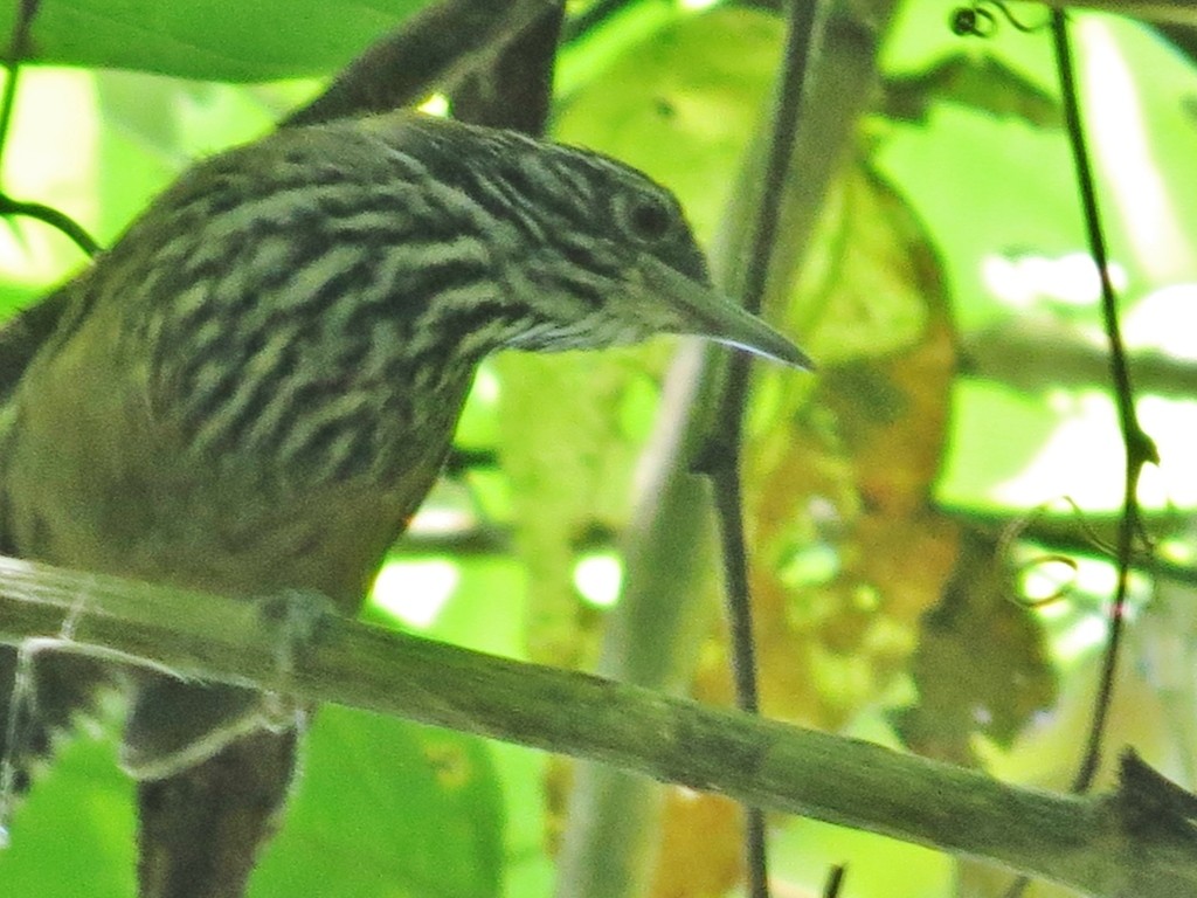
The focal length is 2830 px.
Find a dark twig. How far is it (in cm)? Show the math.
Location: (1123, 398)
Opposite edges: (1057, 8), (1087, 787)
Apparent span = sqrt((1087 - 1057)^2 + (787 - 8)^2) = 780 px
Real span ≈ 7.3 cm
Depth = focal length * real span / apparent span = 2830 * 7.3 / 780 = 26.5 cm
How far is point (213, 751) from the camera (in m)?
0.28
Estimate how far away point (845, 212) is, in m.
0.33
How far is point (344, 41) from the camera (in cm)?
28.8
